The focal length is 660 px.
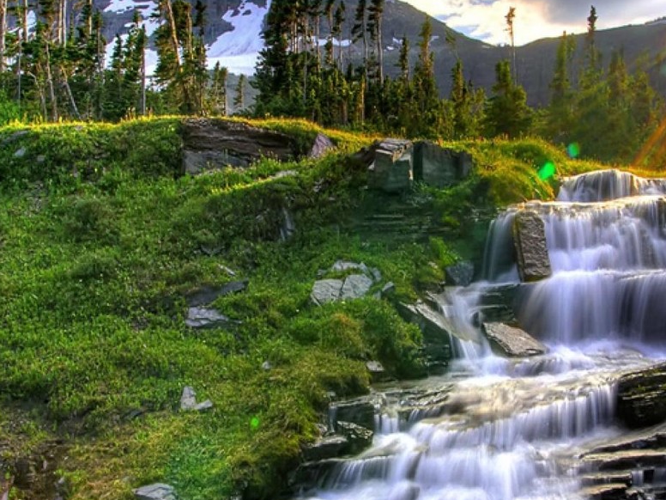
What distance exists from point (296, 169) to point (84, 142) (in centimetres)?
749

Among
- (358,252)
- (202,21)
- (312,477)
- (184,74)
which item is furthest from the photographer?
(202,21)

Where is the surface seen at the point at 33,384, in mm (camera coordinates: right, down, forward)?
(-5283, 2378, 13567)

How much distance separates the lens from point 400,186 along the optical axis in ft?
68.1

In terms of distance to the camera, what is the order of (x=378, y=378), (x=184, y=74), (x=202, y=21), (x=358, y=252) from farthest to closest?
(x=202, y=21) → (x=184, y=74) → (x=358, y=252) → (x=378, y=378)

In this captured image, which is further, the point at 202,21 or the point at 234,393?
the point at 202,21

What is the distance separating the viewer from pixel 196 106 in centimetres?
5216

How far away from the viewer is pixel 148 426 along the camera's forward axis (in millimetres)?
12487

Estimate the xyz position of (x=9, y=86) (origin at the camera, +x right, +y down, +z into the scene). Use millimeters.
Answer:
(-21080, -11141, 48594)

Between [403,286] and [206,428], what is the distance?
6.66 m

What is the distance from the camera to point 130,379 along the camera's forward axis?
45.3 ft

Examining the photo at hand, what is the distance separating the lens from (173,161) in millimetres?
24360

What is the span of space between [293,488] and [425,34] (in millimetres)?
66669

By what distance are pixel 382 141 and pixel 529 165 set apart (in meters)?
8.62

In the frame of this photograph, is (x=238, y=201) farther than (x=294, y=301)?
Yes

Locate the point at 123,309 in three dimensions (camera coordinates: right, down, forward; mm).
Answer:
(-4593, 1291, 16396)

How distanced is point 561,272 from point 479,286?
8.14 feet

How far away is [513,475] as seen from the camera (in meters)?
10.4

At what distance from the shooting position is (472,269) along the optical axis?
1927 centimetres

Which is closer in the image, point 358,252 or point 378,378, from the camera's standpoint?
point 378,378

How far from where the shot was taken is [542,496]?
9.74 m

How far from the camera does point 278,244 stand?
63.9 ft

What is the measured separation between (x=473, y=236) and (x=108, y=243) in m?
10.2
